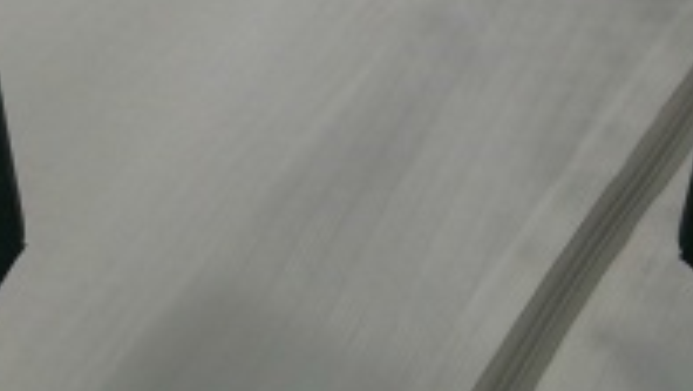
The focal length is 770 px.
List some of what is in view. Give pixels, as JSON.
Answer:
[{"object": "zipper", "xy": [684, 132]}]

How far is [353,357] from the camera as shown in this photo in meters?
0.170

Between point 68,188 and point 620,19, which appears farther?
point 620,19

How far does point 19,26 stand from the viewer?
194mm

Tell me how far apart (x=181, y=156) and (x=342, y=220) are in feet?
0.138

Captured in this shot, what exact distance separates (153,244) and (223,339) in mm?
27

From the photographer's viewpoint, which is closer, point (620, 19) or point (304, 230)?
point (304, 230)

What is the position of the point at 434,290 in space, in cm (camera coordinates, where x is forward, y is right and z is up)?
(17.9, 2.0, -2.1)

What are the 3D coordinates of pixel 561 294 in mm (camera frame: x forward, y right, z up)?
(183, 49, -22)

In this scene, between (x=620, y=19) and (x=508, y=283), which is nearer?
(x=508, y=283)

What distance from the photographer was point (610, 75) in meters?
0.214

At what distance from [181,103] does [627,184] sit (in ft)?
0.378

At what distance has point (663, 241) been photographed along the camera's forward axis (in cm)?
19.3

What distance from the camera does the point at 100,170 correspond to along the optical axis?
7.05 inches

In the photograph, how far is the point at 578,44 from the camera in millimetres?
218

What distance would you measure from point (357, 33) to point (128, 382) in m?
0.107

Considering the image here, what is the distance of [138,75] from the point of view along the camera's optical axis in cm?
19.2

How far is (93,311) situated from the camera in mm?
165
